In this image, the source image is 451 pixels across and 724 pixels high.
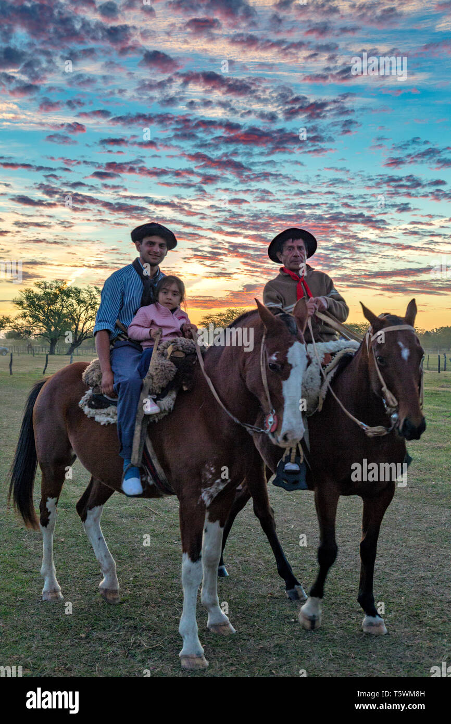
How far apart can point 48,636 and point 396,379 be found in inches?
136

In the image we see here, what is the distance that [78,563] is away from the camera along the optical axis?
5.43 metres

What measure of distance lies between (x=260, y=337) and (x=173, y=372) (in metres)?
0.86

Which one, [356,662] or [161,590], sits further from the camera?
[161,590]

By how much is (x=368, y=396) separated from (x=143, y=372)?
1914mm

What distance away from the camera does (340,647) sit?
3863mm

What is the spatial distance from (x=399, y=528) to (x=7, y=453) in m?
7.99

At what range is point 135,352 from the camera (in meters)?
4.36

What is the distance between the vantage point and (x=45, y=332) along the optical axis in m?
59.2

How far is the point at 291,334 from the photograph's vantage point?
3389mm

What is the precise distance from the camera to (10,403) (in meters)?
19.3

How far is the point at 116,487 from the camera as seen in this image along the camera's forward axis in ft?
14.5

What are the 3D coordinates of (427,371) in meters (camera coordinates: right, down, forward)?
(19.27, 0.92, 46.66)

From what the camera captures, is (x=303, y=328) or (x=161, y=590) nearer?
(x=303, y=328)

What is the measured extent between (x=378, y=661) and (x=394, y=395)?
79.0 inches

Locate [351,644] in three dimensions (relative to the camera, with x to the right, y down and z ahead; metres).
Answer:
(1.00, 2.26, 3.90)

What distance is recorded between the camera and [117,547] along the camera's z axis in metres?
5.94

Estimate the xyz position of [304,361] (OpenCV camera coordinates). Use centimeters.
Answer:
(54, -1, 329)

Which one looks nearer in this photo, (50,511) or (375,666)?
(375,666)

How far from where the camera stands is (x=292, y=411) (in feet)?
10.4
